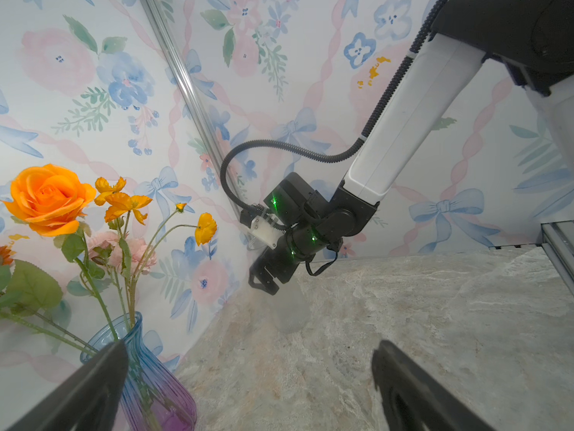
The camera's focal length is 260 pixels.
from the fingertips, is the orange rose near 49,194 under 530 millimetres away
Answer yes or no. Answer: Yes.
